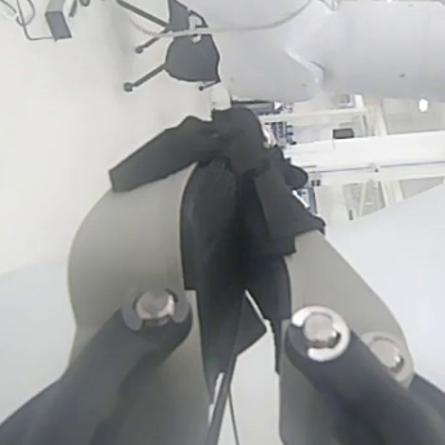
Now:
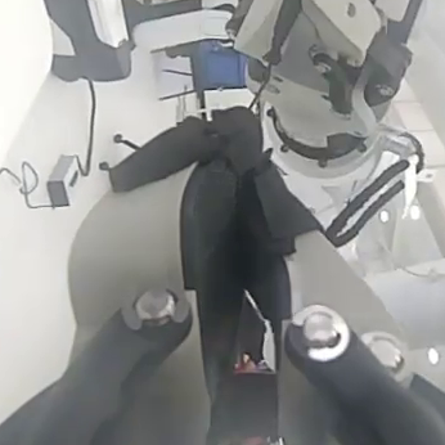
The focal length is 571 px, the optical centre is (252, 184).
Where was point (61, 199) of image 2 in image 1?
[62, 31]
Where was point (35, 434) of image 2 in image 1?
on the gripper
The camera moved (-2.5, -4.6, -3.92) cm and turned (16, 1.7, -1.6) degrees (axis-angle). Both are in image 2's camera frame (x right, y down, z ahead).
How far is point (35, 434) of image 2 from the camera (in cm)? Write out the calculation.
In image 1: it moves with the camera, so can't triangulate
Depth by eye ≈ 7.6 cm
